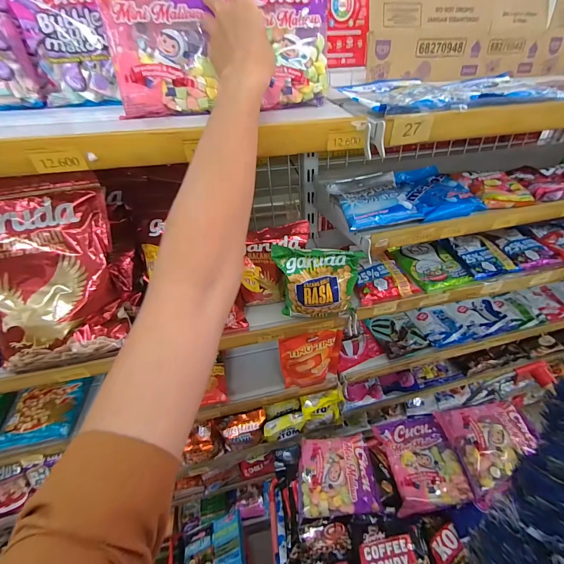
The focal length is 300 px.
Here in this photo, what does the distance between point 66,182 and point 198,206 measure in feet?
1.219

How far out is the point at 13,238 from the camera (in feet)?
1.675

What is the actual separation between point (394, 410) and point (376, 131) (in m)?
0.943

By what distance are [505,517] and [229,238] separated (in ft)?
1.367

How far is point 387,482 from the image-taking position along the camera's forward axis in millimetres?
656

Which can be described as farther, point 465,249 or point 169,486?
point 465,249

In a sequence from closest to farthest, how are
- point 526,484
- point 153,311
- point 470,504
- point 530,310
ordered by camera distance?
1. point 153,311
2. point 526,484
3. point 470,504
4. point 530,310

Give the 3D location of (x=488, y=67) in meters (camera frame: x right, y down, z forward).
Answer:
(0.486, -0.504, 0.646)

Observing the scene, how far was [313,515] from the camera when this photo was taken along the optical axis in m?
0.620

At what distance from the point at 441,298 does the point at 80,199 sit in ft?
2.253

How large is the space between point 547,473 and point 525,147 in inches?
34.72

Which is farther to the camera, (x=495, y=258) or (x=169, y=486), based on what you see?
(x=495, y=258)

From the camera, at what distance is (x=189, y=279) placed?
240 mm

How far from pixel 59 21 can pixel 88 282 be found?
1.289 feet

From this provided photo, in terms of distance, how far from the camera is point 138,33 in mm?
380

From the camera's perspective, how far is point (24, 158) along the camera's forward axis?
35.0cm

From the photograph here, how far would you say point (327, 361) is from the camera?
2.402ft

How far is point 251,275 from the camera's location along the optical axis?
0.558 m

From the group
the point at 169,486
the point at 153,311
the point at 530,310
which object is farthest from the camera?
the point at 530,310

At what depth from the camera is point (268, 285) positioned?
574 mm

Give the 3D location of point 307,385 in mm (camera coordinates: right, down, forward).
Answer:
(68, 252, 762)

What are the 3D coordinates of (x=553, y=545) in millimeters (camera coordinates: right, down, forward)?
(261, 252, 285)

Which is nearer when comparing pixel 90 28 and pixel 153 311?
pixel 153 311
